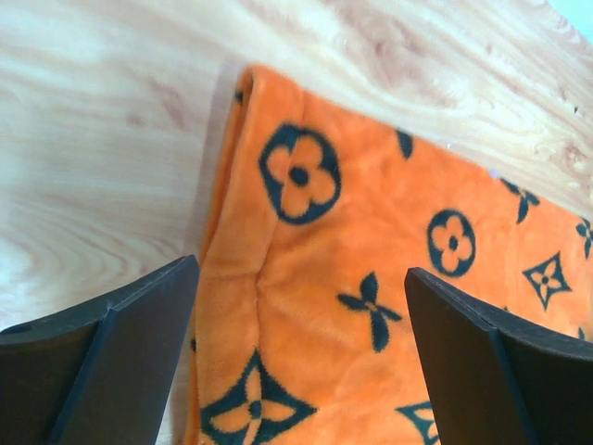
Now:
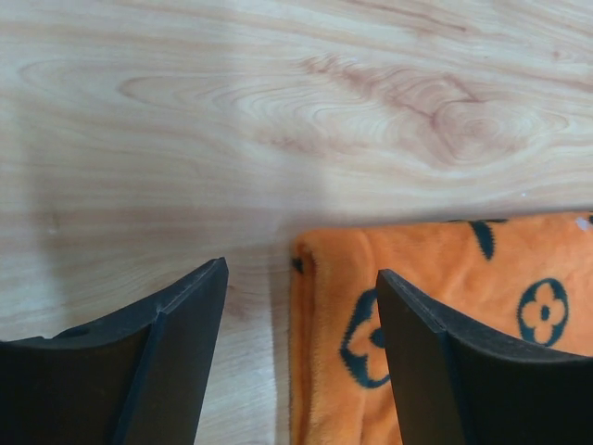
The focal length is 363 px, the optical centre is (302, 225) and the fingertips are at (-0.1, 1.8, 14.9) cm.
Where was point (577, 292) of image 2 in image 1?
[485, 242]
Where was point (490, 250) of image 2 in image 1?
[408, 152]
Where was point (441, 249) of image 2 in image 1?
[364, 129]
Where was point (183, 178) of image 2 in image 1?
out of view
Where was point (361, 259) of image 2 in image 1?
[292, 98]
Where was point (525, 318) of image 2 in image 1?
[434, 238]
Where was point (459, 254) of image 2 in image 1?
[380, 140]
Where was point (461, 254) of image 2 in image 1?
[382, 141]
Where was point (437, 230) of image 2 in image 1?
[364, 116]
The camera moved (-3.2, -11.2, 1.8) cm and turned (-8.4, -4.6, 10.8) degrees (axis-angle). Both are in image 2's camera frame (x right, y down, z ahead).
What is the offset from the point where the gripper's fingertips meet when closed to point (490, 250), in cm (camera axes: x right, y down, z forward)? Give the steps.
Same point in image 1: (408, 152)
Lens distortion: small
With the camera's turn undone = (408, 152) rotated by (8.4, 4.6, -10.8) degrees = (424, 69)
Parallax in y = 69 - 250 = -181 px
Pixels from centre = 69 - 225 = -156 px
Depth = (focal length * move down - pixels from centre * move ahead) / parallax = (363 * (-11.2) - (-156) * 1.8) / (-181) = (-4065.6 - (-280.8)) / (-181) = -3784.8 / (-181) = 20.9 cm
Right of the camera: about 11.0 cm
Down from the camera: about 1.5 cm
From the fingertips = (right, down, depth) - fingertips = (11.0, 1.5, 20.9) - (-0.1, 1.8, 14.9) = (11.1, -0.3, 6.0) cm
Between the fingers? no
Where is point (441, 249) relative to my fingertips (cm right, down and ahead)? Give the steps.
Same point in image 1: (364, 129)
Lens distortion: small
With the camera's turn undone = (364, 129) rotated by (8.4, 4.6, -10.8) degrees = (373, 54)
Parallax in y = 54 - 249 = -195 px
Pixels from centre = 54 - 225 = -171 px
Depth = (focal length * move down - pixels from centre * move ahead) / parallax = (363 * (-11.2) - (-171) * 1.8) / (-195) = (-4065.6 - (-307.8)) / (-195) = -3757.8 / (-195) = 19.3 cm
Right of the camera = (x - centre x) * depth / focal length = (441 - 302) * 19.3 / 363 = 7.4 cm
Down from the camera = (y - centre y) * depth / focal length = (249 - 225) * 19.3 / 363 = 1.3 cm
From the fingertips = (right, down, depth) - fingertips = (7.4, 1.3, 19.3) - (-0.1, 1.8, 14.9) = (7.5, -0.5, 4.4) cm
Between the fingers? no
